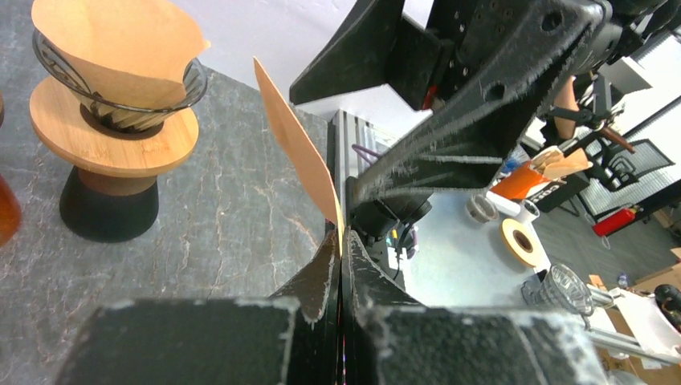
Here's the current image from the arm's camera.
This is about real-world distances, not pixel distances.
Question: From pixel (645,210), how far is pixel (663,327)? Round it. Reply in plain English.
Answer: The distance from pixel (645,210) to pixel (663,327) is 328cm.

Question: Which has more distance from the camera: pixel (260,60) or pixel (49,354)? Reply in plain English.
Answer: Of pixel (49,354) and pixel (260,60), the more distant from the viewpoint is pixel (260,60).

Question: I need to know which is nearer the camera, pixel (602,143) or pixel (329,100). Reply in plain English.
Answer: The nearer to the camera, of pixel (602,143) and pixel (329,100), is pixel (329,100).

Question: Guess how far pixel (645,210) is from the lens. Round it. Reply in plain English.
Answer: Seen from the camera, pixel (645,210) lies at a depth of 325cm.

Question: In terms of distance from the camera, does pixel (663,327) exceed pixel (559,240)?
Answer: no

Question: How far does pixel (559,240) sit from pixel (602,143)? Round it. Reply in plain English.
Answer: The 3D distance between pixel (602,143) and pixel (559,240) comes to 125cm.

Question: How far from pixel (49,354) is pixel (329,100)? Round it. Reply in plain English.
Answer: A string stretched from pixel (329,100) to pixel (49,354) would measure 61cm.

